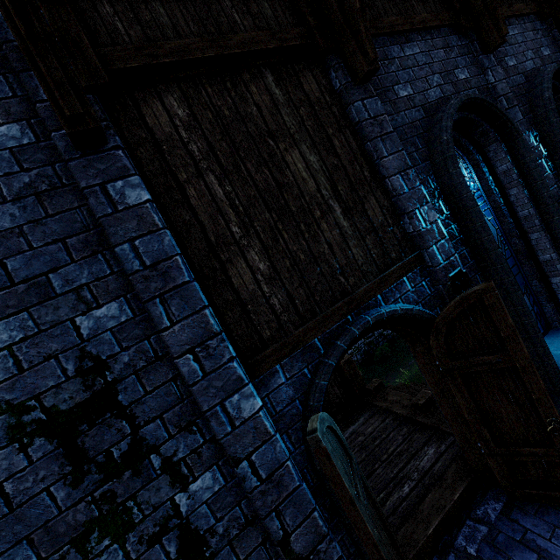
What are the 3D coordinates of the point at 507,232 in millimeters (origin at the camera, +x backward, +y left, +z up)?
(-4719, -3841, 804)

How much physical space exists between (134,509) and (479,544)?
3.73 metres

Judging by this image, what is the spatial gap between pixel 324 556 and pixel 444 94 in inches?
224

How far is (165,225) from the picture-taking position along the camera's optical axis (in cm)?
232

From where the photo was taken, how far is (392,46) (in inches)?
150

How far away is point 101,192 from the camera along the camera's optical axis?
2.16 metres

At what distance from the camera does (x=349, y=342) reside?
2795mm

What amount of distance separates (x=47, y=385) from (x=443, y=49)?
6295 mm

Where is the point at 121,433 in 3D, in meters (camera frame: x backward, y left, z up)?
(-2.02, 1.14, -1.11)

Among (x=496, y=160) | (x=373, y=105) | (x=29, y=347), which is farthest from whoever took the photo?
(x=496, y=160)

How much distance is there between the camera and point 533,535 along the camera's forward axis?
3.00 m

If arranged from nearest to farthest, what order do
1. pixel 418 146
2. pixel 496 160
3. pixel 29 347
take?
1. pixel 29 347
2. pixel 418 146
3. pixel 496 160

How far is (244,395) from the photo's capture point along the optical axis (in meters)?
2.31

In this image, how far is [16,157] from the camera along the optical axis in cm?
205

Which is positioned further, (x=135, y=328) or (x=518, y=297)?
(x=518, y=297)

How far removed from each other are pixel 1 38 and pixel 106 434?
3.00 m

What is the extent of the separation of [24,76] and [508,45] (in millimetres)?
7193

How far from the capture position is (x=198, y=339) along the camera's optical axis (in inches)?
88.4

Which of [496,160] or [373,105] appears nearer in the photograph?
[373,105]

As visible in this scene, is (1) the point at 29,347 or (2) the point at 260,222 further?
(2) the point at 260,222

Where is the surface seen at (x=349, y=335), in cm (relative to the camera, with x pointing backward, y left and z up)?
(-281, -70, -56)

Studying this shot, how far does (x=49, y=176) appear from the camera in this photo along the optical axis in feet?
6.91

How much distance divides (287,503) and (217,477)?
0.63 meters
